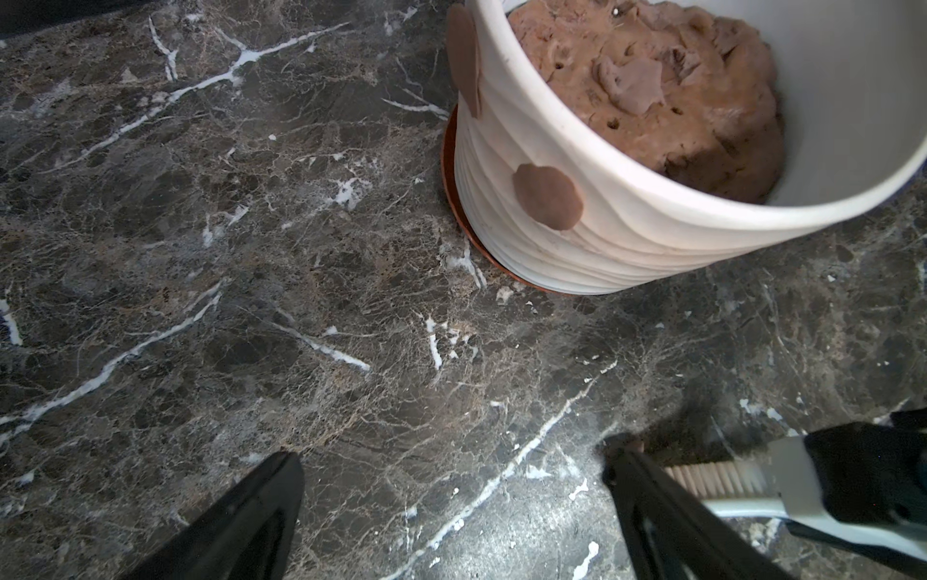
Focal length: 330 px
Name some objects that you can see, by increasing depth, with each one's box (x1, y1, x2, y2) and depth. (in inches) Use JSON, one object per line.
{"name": "white flower pot", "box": [454, 0, 927, 294], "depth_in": 4.6}
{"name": "brown clay disc", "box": [513, 164, 584, 231], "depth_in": 5.4}
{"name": "brown clay disc", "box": [446, 3, 481, 119], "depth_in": 5.6}
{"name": "brown clay", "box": [508, 0, 785, 203], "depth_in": 7.5}
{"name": "terracotta saucer", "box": [441, 106, 562, 294], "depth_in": 10.8}

